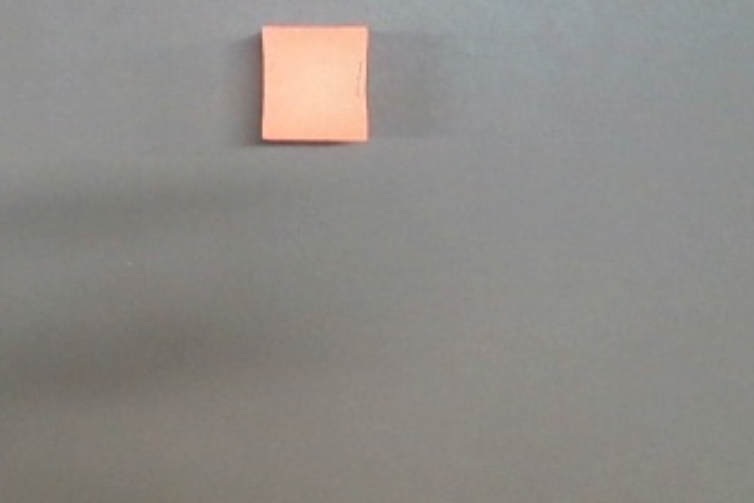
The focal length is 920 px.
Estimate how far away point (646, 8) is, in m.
0.544
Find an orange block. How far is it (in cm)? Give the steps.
Location: (313, 62)
Opposite edges: (315, 27), (315, 140)
Size in the image = 140 − 27 = 113 px
Actual size ≈ 6.5 cm
Distance = focal length × actual size / size in the image = 920 × 6.5 / 113 = 52.9 cm
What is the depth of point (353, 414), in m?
0.594
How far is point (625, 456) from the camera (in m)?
0.594
